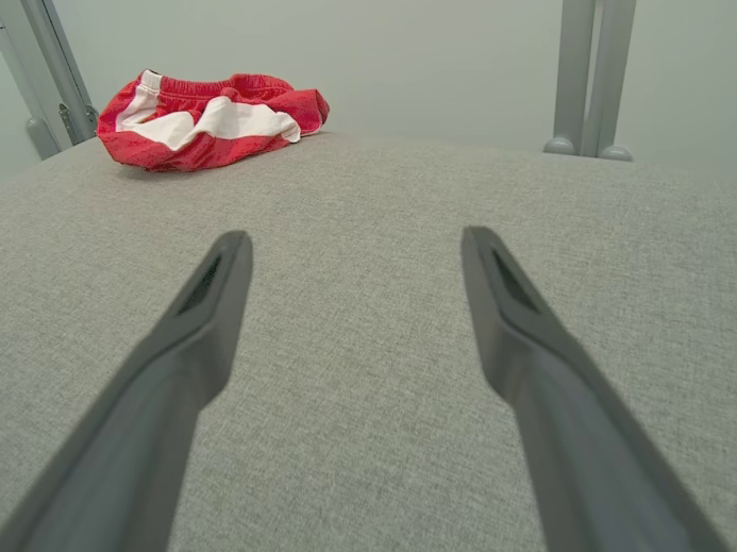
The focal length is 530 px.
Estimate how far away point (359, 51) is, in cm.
79.1
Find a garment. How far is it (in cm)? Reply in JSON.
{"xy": [212, 120], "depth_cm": 44.6}
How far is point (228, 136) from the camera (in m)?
0.466
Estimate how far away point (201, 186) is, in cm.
43.1
